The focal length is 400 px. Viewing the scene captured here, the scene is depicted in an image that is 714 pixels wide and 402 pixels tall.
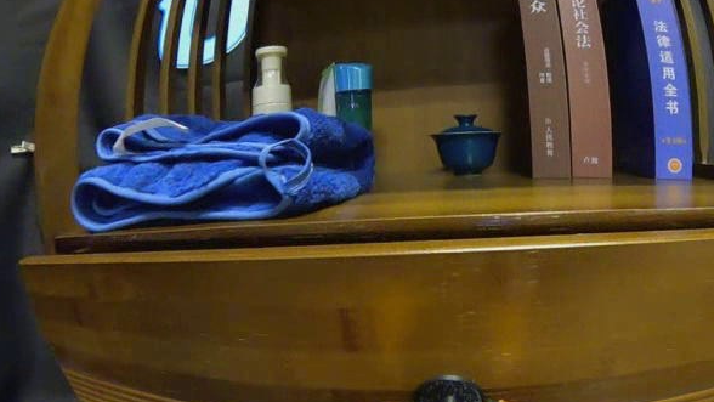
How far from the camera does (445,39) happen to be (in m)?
0.475

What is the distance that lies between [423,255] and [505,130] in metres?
0.390

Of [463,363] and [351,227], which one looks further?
[351,227]

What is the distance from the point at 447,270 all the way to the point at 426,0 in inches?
19.12

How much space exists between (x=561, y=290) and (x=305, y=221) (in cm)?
11.3

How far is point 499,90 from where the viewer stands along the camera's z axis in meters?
0.466

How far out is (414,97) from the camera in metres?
0.493

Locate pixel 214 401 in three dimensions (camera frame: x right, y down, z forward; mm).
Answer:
(-78, 108, 166)

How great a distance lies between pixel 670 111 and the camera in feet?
0.864

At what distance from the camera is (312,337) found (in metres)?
0.148

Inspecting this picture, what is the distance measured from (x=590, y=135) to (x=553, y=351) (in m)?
0.258

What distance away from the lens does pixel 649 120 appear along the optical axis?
0.930 ft

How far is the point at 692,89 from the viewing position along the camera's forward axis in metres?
0.279

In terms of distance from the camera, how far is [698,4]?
262mm

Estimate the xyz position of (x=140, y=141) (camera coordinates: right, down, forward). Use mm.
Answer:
(-143, -48, 228)

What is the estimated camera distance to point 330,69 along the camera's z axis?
0.408m

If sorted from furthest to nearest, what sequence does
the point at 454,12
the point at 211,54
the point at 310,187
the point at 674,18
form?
the point at 454,12 > the point at 211,54 > the point at 674,18 > the point at 310,187

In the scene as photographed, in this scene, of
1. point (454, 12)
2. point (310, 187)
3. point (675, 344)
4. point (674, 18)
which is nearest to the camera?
point (675, 344)

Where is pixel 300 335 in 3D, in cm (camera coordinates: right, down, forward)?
(-2.5, 6.0, 15.0)

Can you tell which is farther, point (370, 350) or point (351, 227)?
point (351, 227)

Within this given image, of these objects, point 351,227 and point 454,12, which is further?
point 454,12

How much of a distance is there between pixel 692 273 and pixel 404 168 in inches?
16.06
